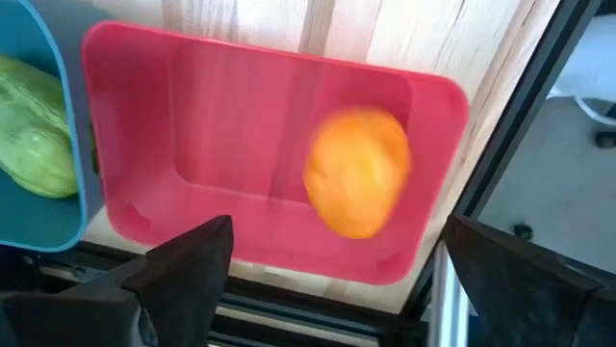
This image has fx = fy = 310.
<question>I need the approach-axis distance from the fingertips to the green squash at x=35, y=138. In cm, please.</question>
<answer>Still 7.4 centimeters.</answer>
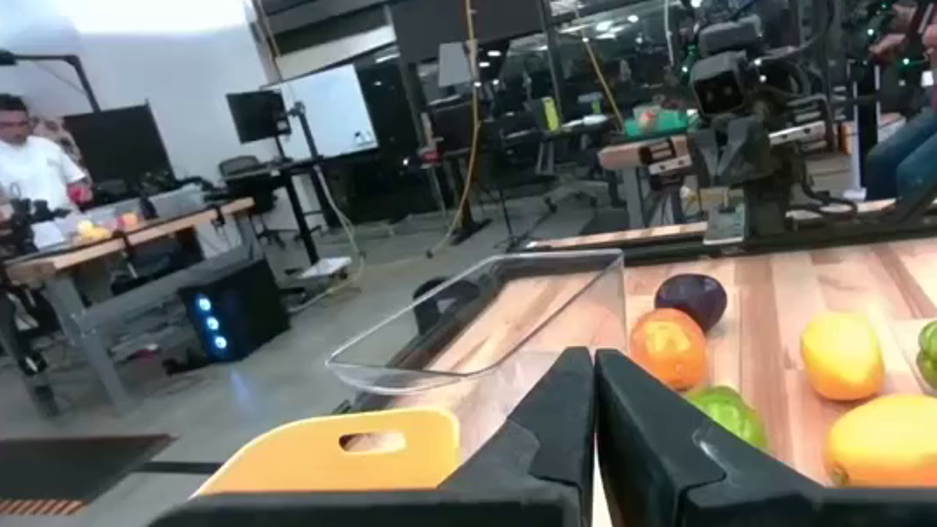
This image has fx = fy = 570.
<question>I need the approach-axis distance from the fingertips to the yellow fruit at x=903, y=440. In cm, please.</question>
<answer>Still 13.8 centimeters.</answer>
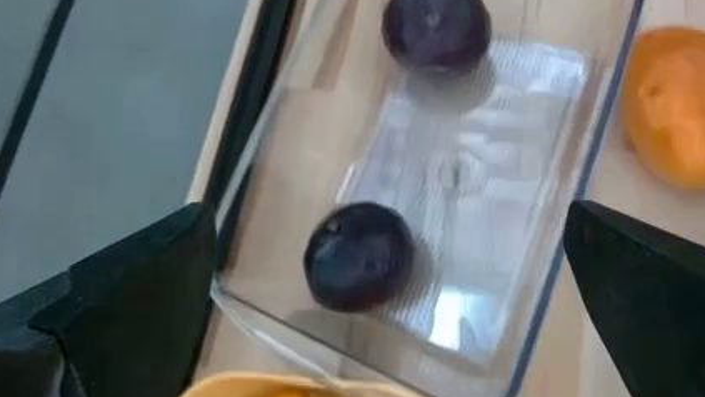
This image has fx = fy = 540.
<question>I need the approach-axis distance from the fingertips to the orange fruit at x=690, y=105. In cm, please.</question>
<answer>Still 15.7 centimeters.</answer>
